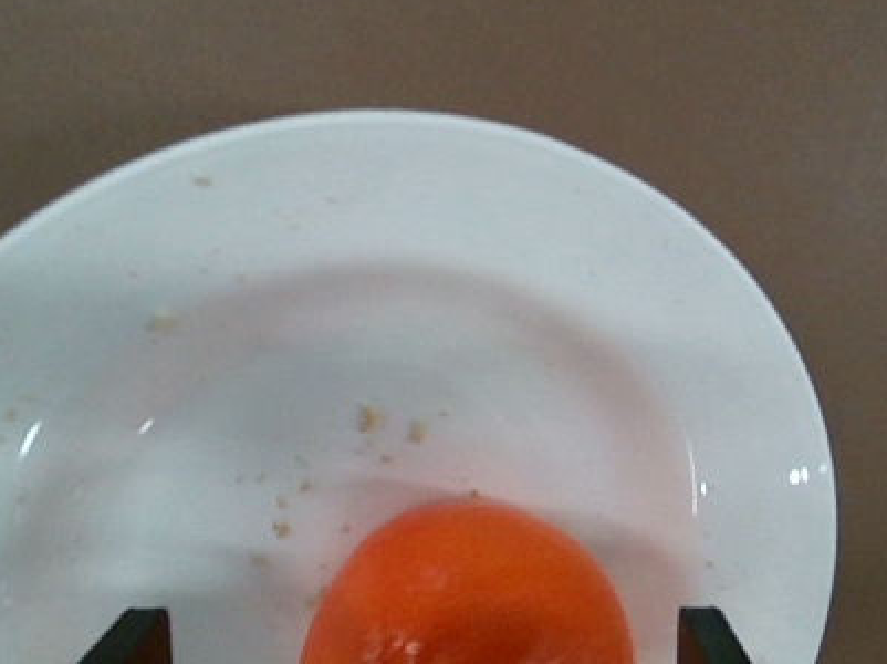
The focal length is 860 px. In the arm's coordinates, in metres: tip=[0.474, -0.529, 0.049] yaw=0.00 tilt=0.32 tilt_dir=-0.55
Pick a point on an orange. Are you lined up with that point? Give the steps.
Orange: pixel (467, 658)
Where the gripper would land: (421, 612)
Gap right in the picture ≈ 0.007 m
Gap up in the picture ≈ -0.006 m
Picture right, in the arm's axes = (cos(yaw), sin(yaw)) = (cos(0.00), sin(0.00)) = (1.000, 0.000)
Picture up, in the arm's axes = (-sin(yaw), cos(yaw)) = (0.000, 1.000)
Move = gap right × picture right + gap up × picture up = 0.007 × (1.000, 0.000) + (-0.006) × (0.000, 1.000) = (0.007, -0.006) m
Goal = tip + move = (0.474, -0.529) + (0.007, -0.006) = (0.481, -0.535) m
Length of the move = √(0.007² + (-0.006)²) = 0.009 m
Lined up (within 0.02 m)? 0.009 < 0.02, so yes
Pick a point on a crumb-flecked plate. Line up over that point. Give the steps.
Crumb-flecked plate: pixel (209, 361)
Where the gripper would land: (421, 612)
Gap right in the picture ≈ -0.037 m
Gap up in the picture ≈ 0.044 m
Picture right, in the arm's axes = (cos(yaw), sin(yaw)) = (cos(0.00), sin(0.00)) = (1.000, 0.000)
Picture up, in the arm's axes = (-sin(yaw), cos(yaw)) = (0.000, 1.000)
Move = gap right × picture right + gap up × picture up = -0.037 × (1.000, 0.000) + 0.044 × (0.000, 1.000) = (-0.037, 0.044) m
Goal = tip + move = (0.474, -0.529) + (-0.037, 0.044) = (0.437, -0.485) m
Length of the move = √((-0.037)² + 0.044²) = 0.057 m
Already lined up (within 0.02 m)? 0.057 ≥ 0.02, so no
